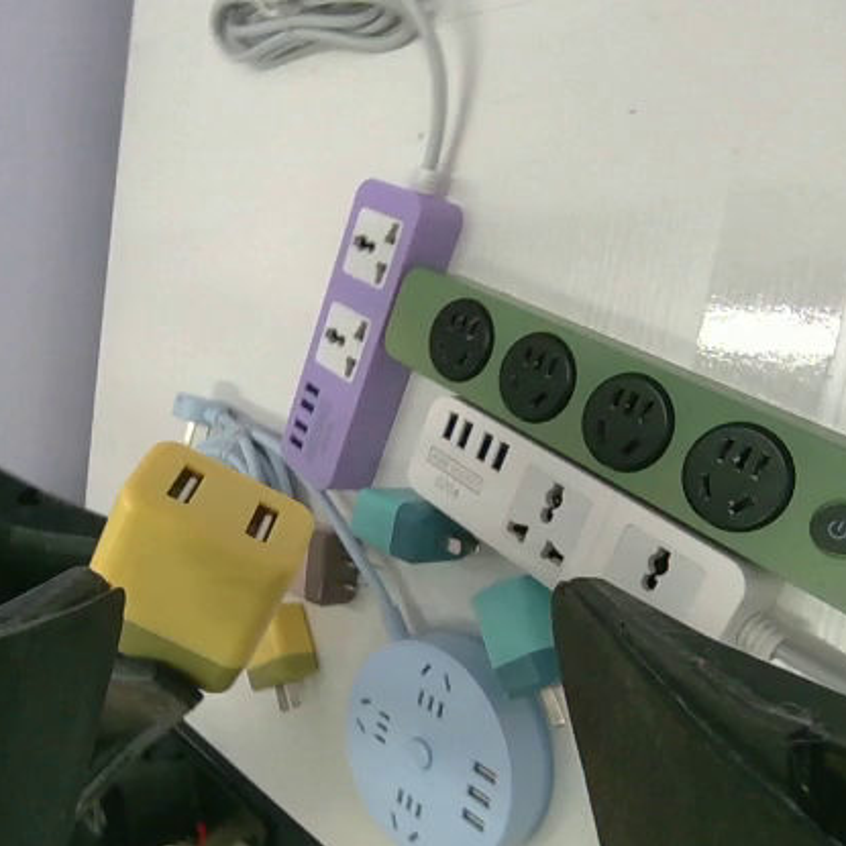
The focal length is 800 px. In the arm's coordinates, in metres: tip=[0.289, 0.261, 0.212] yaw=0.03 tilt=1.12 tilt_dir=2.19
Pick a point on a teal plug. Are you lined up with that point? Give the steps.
Teal plug: at (396, 520)
Where the gripper would land if lowered vertically: (737, 534)
Error right in the image ≈ -0.148 m
Error up in the image ≈ -0.003 m
Image right, in the arm's axes = (cos(yaw), sin(yaw)) = (cos(0.03), sin(0.03)) = (1.000, 0.030)
Image up, in the arm's axes = (-sin(yaw), cos(yaw)) = (-0.030, 1.000)
Move = error right · image right + error up · image up = -0.148 · (1.000, 0.030) + (-0.003) · (-0.030, 1.000) = (-0.148, -0.007) m
Target = tip + move = (0.289, 0.261) + (-0.148, -0.007) = (0.141, 0.254) m
Length of the move = √((-0.148)² + (-0.007)²) = 0.148 m
Lined up (within 0.02 m)? 0.148 ≥ 0.02, so no
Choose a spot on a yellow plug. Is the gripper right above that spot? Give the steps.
Yellow plug: at (204, 545)
Where the gripper would land if lowered vertically: (737, 534)
Error right in the image ≈ -0.025 m
Error up in the image ≈ 0.006 m
Image right, in the arm's axes = (cos(yaw), sin(yaw)) = (cos(0.03), sin(0.03)) = (1.000, 0.030)
Image up, in the arm's axes = (-sin(yaw), cos(yaw)) = (-0.030, 1.000)
Move = error right · image right + error up · image up = -0.025 · (1.000, 0.030) + 0.006 · (-0.030, 1.000) = (-0.025, 0.005) m
Target = tip + move = (0.289, 0.261) + (-0.025, 0.005) = (0.264, 0.266) m
Length of the move = √((-0.025)² + 0.005²) = 0.025 m
Lined up (within 0.02 m)? 0.025 ≥ 0.02, so no
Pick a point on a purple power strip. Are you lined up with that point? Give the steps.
Purple power strip: at (400, 229)
Where the gripper would land if lowered vertically: (737, 534)
Error right in the image ≈ -0.158 m
Error up in the image ≈ 0.135 m
Image right, in the arm's axes = (cos(yaw), sin(yaw)) = (cos(0.03), sin(0.03)) = (1.000, 0.030)
Image up, in the arm's axes = (-sin(yaw), cos(yaw)) = (-0.030, 1.000)
Move = error right · image right + error up · image up = -0.158 · (1.000, 0.030) + 0.135 · (-0.030, 1.000) = (-0.162, 0.130) m
Target = tip + move = (0.289, 0.261) + (-0.162, 0.130) = (0.127, 0.391) m
Length of the move = √((-0.162)² + 0.130²) = 0.208 m
Lined up (within 0.02 m)? 0.208 ≥ 0.02, so no
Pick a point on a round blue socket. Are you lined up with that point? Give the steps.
Round blue socket: at (449, 755)
Where the gripper would land if lowered vertically: (737, 534)
Error right in the image ≈ -0.126 m
Error up in the image ≈ -0.107 m
Image right, in the arm's axes = (cos(yaw), sin(yaw)) = (cos(0.03), sin(0.03)) = (1.000, 0.030)
Image up, in the arm's axes = (-sin(yaw), cos(yaw)) = (-0.030, 1.000)
Move = error right · image right + error up · image up = -0.126 · (1.000, 0.030) + (-0.107) · (-0.030, 1.000) = (-0.123, -0.111) m
Target = tip + move = (0.289, 0.261) + (-0.123, -0.111) = (0.166, 0.150) m
Length of the move = √((-0.123)² + (-0.111)²) = 0.166 m
Lined up (within 0.02 m)? 0.166 ≥ 0.02, so no
